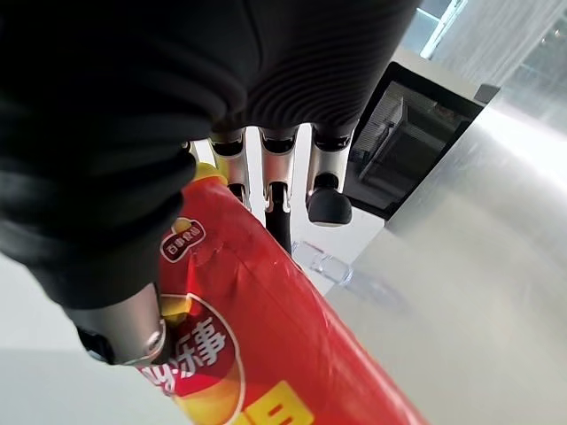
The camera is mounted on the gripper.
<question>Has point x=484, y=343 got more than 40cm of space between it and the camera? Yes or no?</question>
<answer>No.</answer>
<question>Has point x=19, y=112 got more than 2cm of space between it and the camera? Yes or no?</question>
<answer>Yes.</answer>
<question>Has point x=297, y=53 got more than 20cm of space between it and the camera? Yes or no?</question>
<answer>No.</answer>
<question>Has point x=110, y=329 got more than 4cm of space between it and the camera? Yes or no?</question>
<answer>Yes.</answer>
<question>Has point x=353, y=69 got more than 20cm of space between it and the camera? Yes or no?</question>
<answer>No.</answer>
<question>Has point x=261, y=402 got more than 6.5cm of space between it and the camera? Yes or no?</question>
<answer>Yes.</answer>
